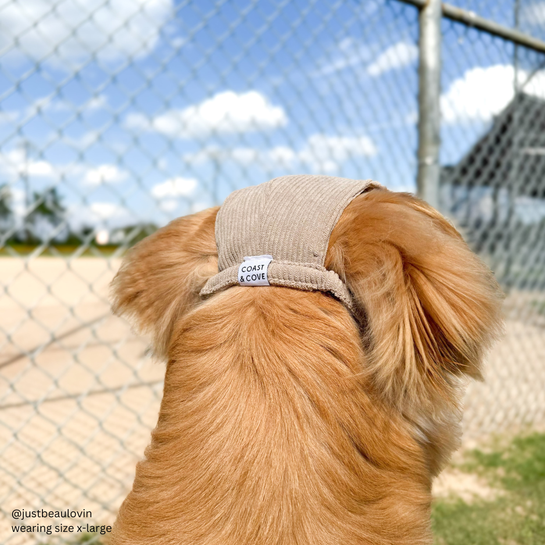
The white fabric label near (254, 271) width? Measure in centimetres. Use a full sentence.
To fit around the white fabric label near (254, 271), the fingers should spread 2.7 cm.

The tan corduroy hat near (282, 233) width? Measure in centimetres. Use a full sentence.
To fit around the tan corduroy hat near (282, 233), the fingers should spread 15.6 cm.

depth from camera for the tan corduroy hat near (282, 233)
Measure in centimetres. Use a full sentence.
The tan corduroy hat near (282, 233) is at a depth of 56.0 cm.

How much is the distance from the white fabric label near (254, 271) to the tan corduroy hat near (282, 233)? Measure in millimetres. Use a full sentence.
The distance separating the white fabric label near (254, 271) and the tan corduroy hat near (282, 233) is roughly 35 mm.

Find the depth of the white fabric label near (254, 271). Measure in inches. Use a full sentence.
From the viewpoint of this photo, the white fabric label near (254, 271) is 21.8 in away.

